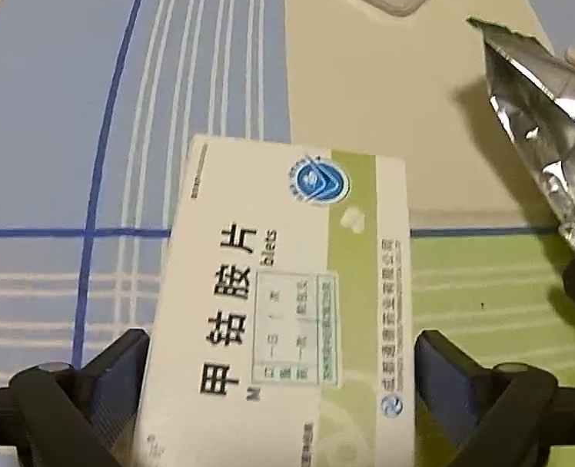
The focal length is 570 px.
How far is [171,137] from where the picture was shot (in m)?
0.203

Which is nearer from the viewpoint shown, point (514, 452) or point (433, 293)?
point (514, 452)

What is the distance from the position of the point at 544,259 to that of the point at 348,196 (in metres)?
0.084

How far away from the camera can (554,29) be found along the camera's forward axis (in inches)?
10.65

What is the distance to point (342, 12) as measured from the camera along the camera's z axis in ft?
0.829

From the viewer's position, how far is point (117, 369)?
120 mm

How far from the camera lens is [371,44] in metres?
0.243

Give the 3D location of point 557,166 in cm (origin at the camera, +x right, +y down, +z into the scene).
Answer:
(9.2, -2.2, 17.9)

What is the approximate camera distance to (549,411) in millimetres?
87

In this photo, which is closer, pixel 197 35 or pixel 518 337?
pixel 518 337

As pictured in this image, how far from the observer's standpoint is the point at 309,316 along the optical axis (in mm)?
142

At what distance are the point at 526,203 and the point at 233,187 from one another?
0.380 feet

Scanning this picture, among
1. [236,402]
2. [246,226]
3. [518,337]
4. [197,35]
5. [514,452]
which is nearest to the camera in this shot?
[514,452]

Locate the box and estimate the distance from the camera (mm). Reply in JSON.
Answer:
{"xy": [281, 319], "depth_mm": 141}

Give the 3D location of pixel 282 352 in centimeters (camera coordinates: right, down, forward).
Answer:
(-0.1, 2.8, 13.6)

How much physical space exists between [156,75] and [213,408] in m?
0.142

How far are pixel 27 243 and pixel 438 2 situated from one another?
0.727 ft

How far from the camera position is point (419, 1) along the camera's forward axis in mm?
263
